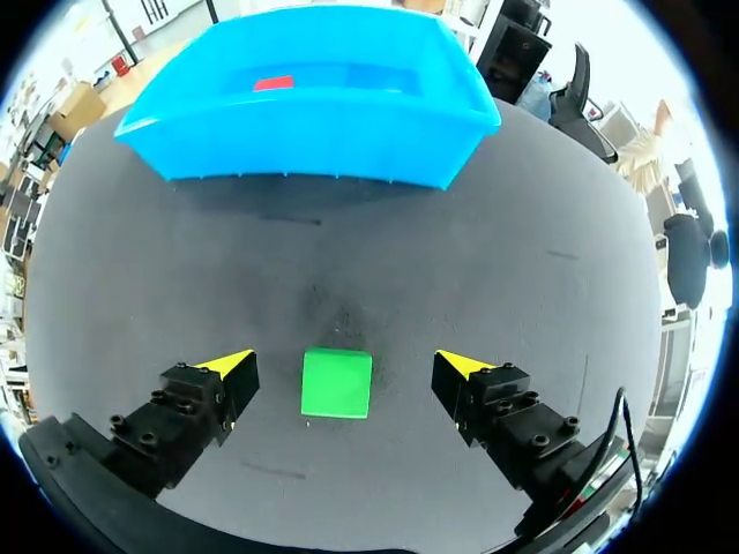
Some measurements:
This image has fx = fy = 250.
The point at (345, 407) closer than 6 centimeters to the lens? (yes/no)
no
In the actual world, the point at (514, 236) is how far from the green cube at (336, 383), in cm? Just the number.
14.8
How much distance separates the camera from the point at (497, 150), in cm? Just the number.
16.2
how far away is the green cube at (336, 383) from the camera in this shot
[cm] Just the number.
9.3
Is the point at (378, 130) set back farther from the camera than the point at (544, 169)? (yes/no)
no
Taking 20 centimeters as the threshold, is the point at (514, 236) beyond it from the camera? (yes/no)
no
